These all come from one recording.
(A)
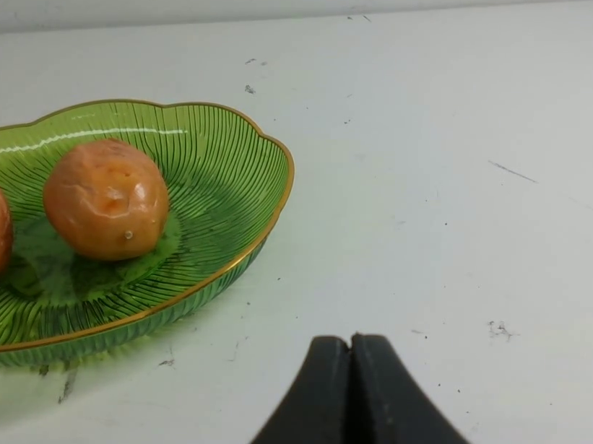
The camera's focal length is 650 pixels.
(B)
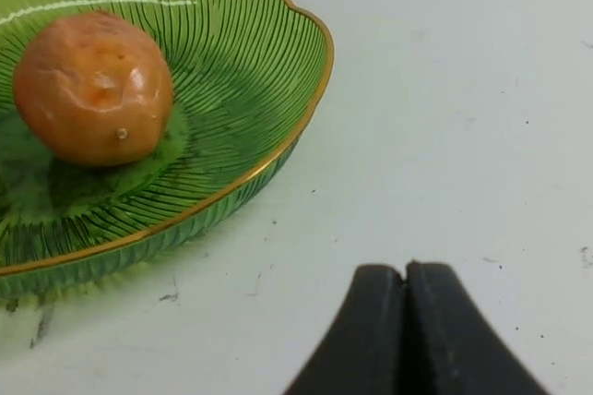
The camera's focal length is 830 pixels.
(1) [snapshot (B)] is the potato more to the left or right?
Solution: left
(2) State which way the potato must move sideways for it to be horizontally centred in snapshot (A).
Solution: right
